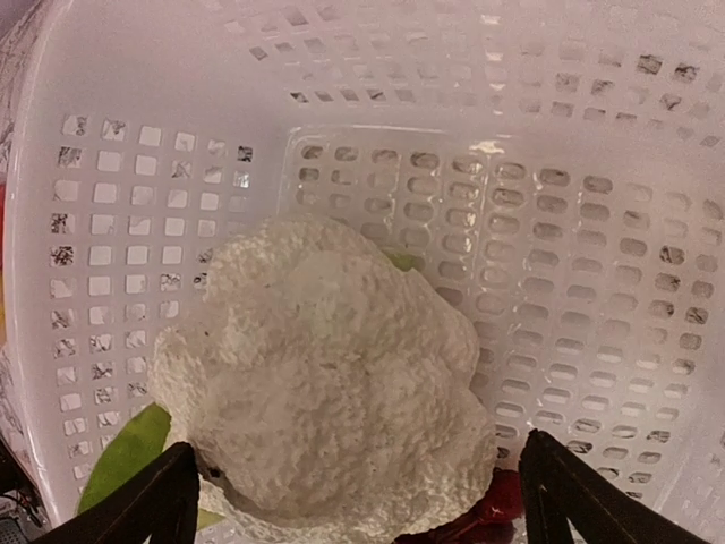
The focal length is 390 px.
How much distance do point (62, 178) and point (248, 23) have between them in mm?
73

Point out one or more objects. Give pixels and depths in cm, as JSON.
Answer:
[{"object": "cauliflower", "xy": [329, 374], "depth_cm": 10.3}]

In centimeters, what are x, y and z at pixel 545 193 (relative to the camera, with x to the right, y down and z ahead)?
(6.7, -2.6, 12.3)

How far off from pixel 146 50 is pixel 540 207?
14.1 cm

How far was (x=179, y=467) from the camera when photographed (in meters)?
0.082

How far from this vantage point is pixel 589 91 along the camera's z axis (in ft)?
0.294

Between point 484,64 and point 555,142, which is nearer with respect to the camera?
point 484,64

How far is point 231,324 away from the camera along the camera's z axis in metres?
0.104

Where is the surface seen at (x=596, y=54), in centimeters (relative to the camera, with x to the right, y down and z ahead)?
(6.1, -5.4, 7.5)

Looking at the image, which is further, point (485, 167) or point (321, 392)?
point (485, 167)

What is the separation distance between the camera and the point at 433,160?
13.8 cm

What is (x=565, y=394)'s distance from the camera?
0.407ft

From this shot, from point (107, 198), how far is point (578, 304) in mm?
164

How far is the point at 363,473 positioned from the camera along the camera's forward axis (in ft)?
0.322

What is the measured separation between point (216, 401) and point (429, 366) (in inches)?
2.41

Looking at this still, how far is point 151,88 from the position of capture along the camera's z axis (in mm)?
108

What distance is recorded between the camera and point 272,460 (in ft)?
0.293
